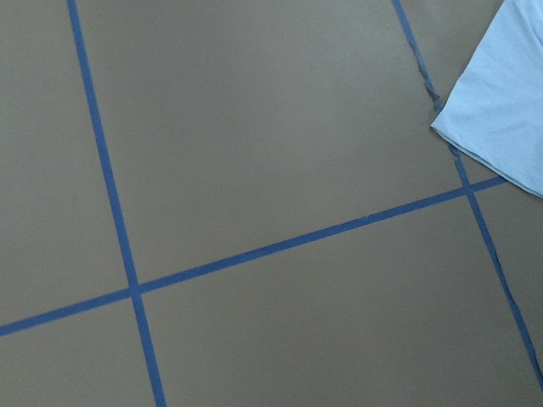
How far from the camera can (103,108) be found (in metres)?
0.454

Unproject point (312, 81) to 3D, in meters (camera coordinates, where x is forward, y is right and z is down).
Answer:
(0.487, 0.050, -0.153)

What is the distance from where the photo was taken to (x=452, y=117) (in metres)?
0.493

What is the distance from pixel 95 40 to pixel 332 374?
1.541 ft

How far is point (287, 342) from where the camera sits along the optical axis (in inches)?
16.68

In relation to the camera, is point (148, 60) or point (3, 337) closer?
point (3, 337)

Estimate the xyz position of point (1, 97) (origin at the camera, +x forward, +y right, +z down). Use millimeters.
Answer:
(445, -307, -123)

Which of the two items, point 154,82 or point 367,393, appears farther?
point 154,82

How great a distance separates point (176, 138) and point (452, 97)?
34.8 cm

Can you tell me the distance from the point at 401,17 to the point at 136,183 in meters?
0.400

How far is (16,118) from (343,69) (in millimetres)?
387

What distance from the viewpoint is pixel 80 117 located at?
449 millimetres

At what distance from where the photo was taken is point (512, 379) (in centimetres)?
43.9

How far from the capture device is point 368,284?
0.445 metres

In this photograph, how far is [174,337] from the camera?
16.28 inches

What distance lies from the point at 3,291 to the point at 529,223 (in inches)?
23.56

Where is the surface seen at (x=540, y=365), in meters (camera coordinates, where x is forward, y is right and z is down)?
(0.445, 0.305, 0.182)

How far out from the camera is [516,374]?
1.446 ft

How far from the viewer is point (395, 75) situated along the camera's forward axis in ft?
1.641

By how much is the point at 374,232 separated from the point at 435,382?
0.175 metres

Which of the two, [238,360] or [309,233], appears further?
[309,233]
